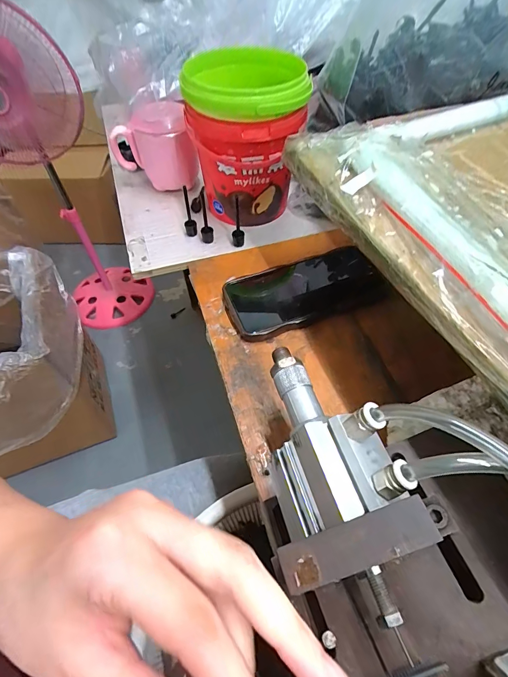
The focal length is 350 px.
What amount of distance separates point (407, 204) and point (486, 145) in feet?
0.436

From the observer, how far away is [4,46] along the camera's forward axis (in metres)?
0.681

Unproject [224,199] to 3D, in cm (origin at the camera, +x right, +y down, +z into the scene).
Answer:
(-3.6, -16.9, 42.7)

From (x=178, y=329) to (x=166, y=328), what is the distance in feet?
0.151

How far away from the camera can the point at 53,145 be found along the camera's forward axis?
914mm

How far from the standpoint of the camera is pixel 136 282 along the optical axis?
1.345 metres

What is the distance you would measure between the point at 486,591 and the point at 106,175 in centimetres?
143.8

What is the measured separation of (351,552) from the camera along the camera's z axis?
0.155 metres

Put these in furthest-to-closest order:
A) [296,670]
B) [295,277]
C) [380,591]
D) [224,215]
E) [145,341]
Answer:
[145,341]
[295,277]
[224,215]
[380,591]
[296,670]

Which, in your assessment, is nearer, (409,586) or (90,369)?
(409,586)

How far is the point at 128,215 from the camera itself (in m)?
0.474

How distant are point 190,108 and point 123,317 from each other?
102.0cm

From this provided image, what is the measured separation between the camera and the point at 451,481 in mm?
210

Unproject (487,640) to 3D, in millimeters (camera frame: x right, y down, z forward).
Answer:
(118, 153, 178)

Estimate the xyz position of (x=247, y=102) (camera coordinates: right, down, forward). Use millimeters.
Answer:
(-6, -219, 326)

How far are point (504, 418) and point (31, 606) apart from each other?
0.275 metres

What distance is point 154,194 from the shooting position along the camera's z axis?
494mm

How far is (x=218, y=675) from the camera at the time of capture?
0.111 m

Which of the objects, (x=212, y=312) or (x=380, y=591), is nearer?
(x=380, y=591)

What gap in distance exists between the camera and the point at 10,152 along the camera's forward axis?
84.5 cm

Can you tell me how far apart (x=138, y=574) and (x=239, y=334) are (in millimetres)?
244

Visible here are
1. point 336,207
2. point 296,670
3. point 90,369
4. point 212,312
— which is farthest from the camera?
point 90,369

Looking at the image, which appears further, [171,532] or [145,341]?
[145,341]
